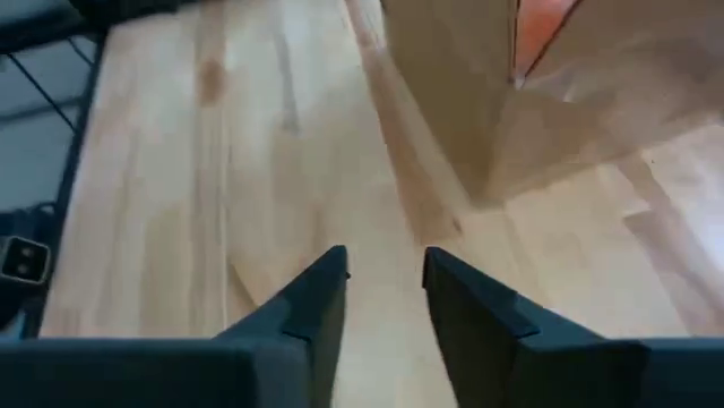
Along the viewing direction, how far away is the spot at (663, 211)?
31.7 cm
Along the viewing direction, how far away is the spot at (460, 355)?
8.0 cm
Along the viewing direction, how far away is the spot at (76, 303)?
38.7 cm
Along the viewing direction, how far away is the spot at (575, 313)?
29.3 cm
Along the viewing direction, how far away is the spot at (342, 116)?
43.8 cm
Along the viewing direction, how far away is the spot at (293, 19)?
54.3 cm
